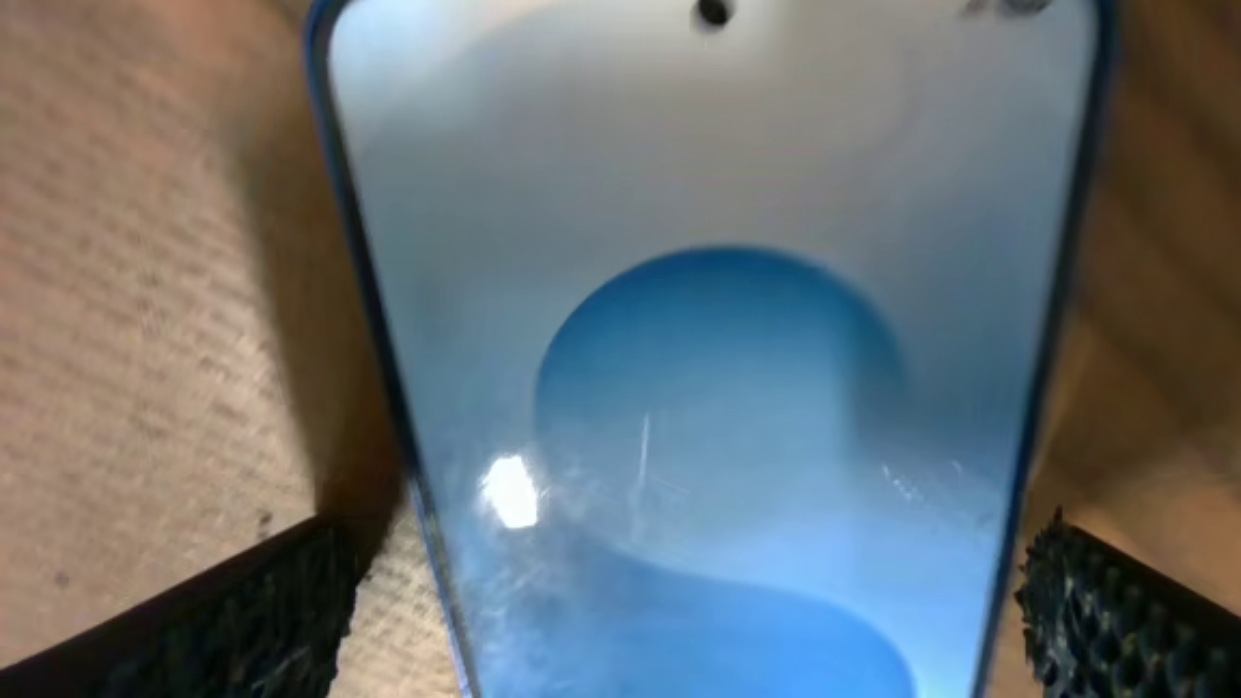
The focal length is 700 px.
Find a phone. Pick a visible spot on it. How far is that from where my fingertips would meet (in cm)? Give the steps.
Where the fingertips would meet: pixel (687, 558), depth ≈ 9.5 cm
Phone: pixel (712, 160), depth ≈ 7.4 cm
Ahead = object depth - fingertip depth = 7.4 - 9.5 = -2.1 cm
Right of the fingertips ≈ 0.3 cm
Down from the fingertips ≈ -5.0 cm
Distance = sqrt(ahead^2 + right^2 + down^2) = sqrt((-2.1)^2 + 0.3^2 + (-5.0)^2) = 5.4 cm
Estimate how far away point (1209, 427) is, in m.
0.098
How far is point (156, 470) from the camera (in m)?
0.091
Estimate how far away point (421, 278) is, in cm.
7.9
